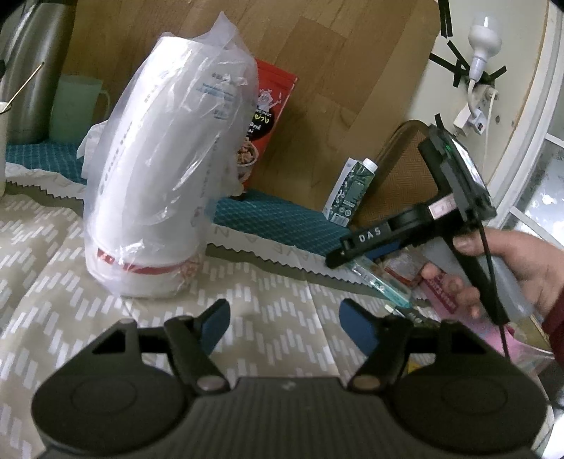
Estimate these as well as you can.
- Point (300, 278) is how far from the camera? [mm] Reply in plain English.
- The distance between the lens and point (300, 278) is 241 mm.
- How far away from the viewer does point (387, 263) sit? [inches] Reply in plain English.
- Relative to the camera, point (387, 263) sits at a depth of 12.9 in.
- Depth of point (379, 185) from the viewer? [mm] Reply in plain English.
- In this image, the depth of point (379, 185) is roughly 493 mm.
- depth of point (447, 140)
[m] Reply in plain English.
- Relative to the camera, point (447, 140) sits at a depth of 0.174 m.
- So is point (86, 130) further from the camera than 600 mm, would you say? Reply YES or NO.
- NO
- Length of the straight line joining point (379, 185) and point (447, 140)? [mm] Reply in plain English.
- The vector from point (379, 185) to point (447, 140) has a length of 324 mm.
